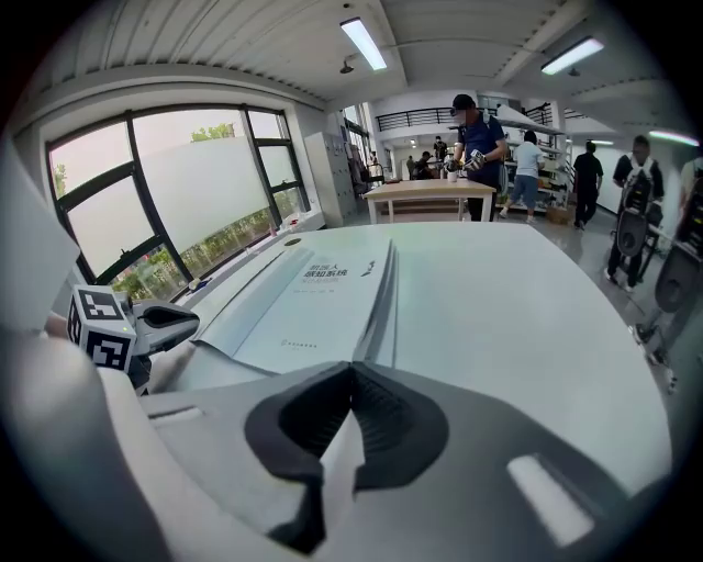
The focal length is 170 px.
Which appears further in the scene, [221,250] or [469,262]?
[221,250]

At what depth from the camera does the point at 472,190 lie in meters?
0.92

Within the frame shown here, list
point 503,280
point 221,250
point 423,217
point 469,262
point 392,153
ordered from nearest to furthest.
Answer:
point 503,280 → point 469,262 → point 221,250 → point 423,217 → point 392,153

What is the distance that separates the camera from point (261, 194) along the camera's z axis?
7.648ft

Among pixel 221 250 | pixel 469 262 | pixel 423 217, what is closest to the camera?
pixel 469 262

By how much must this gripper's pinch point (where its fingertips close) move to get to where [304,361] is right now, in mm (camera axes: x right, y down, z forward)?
(-38, 23, 44)

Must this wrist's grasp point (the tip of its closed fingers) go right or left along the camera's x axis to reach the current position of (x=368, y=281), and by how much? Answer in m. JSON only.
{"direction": "right", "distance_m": 0.031}

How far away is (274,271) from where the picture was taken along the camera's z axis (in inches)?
13.20

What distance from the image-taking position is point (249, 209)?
2.19 m

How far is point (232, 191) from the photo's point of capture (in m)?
1.87

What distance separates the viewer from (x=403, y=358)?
150 mm

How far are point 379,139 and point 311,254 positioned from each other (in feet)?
20.44

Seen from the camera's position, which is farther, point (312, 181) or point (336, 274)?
point (312, 181)

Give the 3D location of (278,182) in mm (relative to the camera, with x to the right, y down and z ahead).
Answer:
(-1299, -1802, 2576)

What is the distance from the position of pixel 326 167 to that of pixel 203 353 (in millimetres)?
3365

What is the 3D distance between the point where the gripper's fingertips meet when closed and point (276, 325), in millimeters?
127

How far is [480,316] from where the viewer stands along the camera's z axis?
16.5 cm

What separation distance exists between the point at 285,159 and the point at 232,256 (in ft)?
6.79

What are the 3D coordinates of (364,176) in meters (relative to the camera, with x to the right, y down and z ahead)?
(0.356, -2.969, 4.136)

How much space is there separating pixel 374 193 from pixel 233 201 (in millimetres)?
2018

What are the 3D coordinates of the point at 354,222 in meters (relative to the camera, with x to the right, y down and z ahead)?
(0.062, -1.272, 3.339)

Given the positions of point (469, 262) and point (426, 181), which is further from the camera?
point (426, 181)

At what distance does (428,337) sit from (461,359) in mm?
40

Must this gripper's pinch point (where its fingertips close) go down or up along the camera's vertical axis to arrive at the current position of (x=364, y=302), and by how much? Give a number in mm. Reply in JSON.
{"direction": "up", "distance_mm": 30}

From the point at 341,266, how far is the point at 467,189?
4.019 ft

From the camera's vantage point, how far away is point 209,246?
1.75 metres

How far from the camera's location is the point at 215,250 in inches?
72.48
